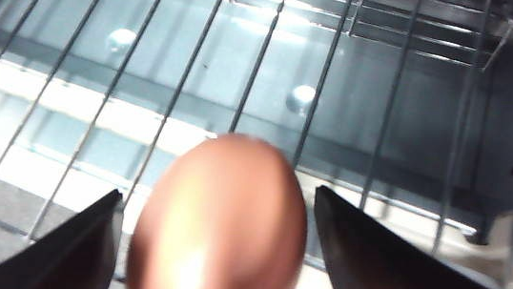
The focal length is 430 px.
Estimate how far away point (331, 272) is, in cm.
10.7
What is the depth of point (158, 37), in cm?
23.3
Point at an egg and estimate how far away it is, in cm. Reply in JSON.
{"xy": [217, 242], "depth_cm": 9.2}
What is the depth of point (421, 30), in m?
0.218
